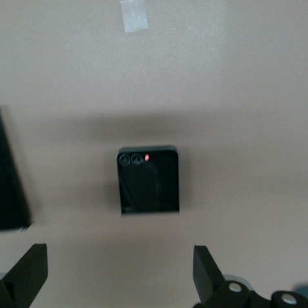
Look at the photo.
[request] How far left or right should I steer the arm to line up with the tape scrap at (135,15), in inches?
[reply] right 0.3 inches
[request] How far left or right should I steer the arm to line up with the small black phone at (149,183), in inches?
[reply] right 1.0 inches
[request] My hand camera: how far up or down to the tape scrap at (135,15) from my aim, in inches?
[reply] up 7.8 inches
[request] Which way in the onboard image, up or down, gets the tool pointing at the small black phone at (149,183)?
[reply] up
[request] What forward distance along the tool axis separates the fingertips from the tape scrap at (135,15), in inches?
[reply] 4.2 inches
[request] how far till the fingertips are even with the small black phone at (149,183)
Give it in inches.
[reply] 5.0 inches
